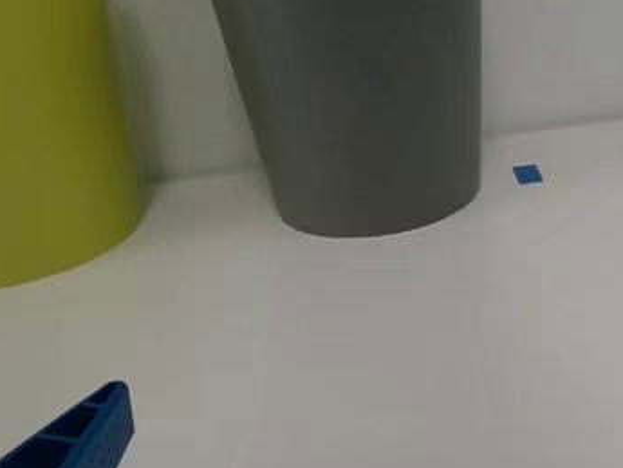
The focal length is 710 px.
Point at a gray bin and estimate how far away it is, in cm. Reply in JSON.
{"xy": [354, 53], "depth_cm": 42.4}
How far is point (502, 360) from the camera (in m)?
0.335
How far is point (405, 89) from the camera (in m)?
0.441
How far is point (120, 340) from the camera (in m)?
0.395
